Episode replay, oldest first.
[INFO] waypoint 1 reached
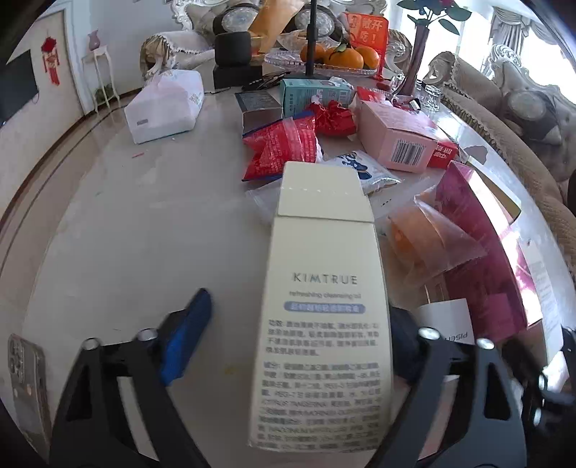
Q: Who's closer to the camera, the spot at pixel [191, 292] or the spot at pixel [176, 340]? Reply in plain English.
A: I'd say the spot at pixel [176, 340].
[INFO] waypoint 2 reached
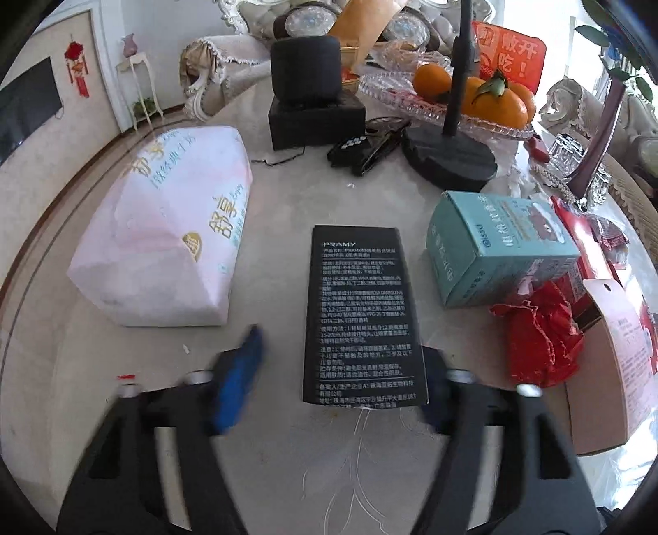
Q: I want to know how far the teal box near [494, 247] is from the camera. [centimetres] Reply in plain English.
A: Maybe 9.5 cm.
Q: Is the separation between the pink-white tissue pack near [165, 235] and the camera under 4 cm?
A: No.
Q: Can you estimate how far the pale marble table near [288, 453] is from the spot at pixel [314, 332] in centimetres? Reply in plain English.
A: It comes to 6.2 cm.
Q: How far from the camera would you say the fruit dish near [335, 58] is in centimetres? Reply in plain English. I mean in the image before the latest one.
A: About 35.1 cm.
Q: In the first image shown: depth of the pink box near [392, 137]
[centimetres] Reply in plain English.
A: The pink box near [392, 137] sits about 16.9 cm away.
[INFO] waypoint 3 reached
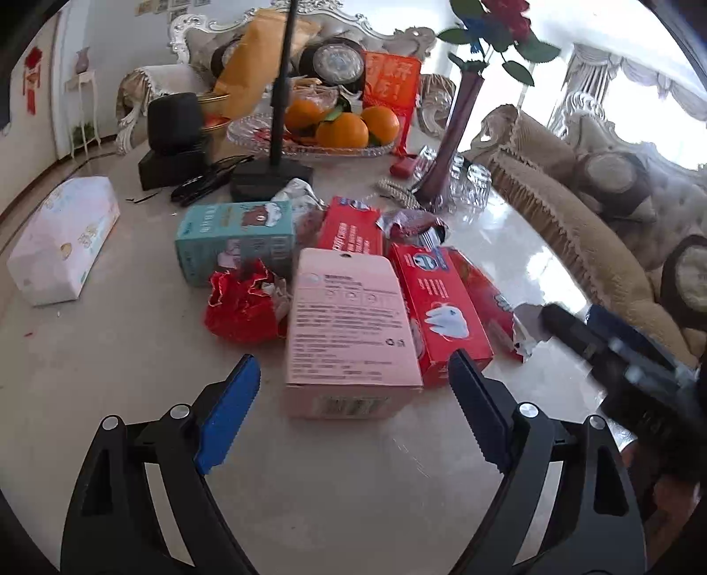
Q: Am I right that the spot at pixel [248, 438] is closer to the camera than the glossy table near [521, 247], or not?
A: Yes.
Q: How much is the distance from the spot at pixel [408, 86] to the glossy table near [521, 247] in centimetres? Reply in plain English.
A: About 32.8 cm.
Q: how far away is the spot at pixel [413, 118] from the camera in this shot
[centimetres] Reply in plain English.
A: It's roughly 101.0 cm from the lens.
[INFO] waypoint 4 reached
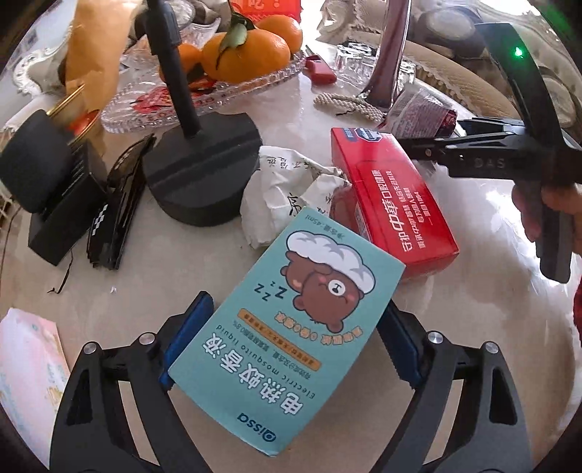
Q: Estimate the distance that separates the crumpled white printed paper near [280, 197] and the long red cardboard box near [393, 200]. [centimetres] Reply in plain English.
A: It's about 5.7 cm.
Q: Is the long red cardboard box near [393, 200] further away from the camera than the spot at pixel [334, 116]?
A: No.
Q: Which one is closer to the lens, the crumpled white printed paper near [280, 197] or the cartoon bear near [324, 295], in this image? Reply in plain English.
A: The cartoon bear is nearer.
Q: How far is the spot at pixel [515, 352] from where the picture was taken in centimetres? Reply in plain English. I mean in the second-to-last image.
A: Estimated at 19.7 cm.
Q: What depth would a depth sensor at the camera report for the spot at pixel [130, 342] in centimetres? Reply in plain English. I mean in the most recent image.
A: 10.0 cm or so.
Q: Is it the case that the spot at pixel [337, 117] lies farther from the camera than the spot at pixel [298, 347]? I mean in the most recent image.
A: Yes.
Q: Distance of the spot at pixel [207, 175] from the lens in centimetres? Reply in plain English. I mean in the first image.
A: Maybe 18.6 cm.
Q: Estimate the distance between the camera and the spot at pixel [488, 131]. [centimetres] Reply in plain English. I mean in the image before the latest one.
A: The camera is 104.5 cm from the spot at pixel [488, 131].
